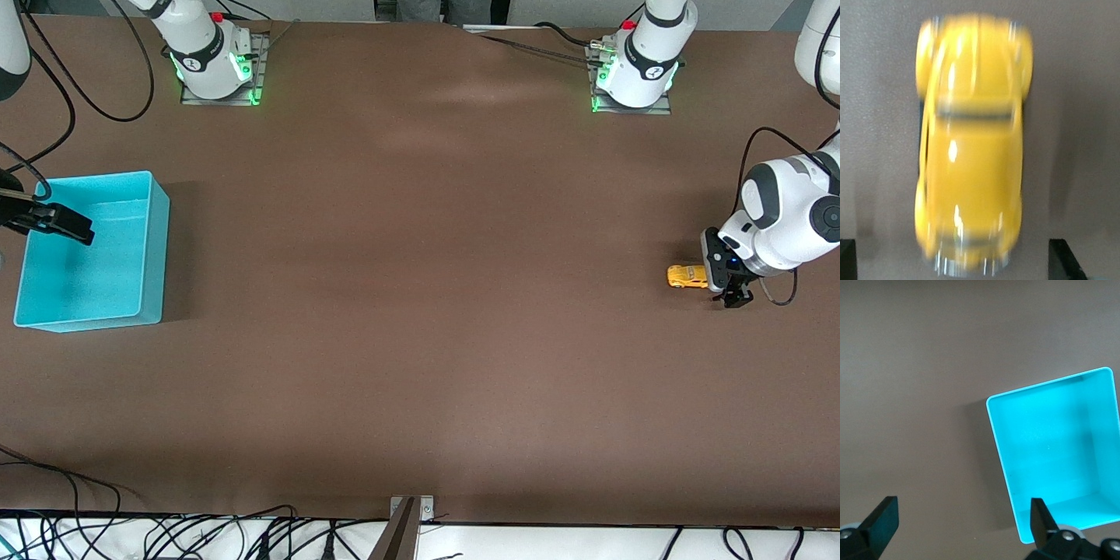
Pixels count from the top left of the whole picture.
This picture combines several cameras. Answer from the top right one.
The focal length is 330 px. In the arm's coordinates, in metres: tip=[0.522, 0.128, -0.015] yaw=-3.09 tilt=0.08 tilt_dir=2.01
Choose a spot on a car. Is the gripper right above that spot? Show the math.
Car: at (972, 142)
Going straight down, the gripper lands at: (953, 245)
Offset right in the image ≈ 0.010 m
Offset up in the image ≈ 0.062 m
Image right, in the arm's axes = (cos(yaw), sin(yaw)) = (cos(-3.09), sin(-3.09)) = (-0.999, -0.052)
Image up, in the arm's axes = (-sin(yaw), cos(yaw)) = (0.052, -0.999)
Move = offset right × image right + offset up × image up = 0.010 × (-0.999, -0.052) + 0.062 × (0.052, -0.999) = (-0.007, -0.062) m
New position = tip + move = (0.522, 0.128) + (-0.007, -0.062) = (0.515, 0.066) m
Distance to move = √((-0.007)² + (-0.062)²) = 0.062 m
Lined up (within 0.02 m)? 0.062 ≥ 0.02, so no
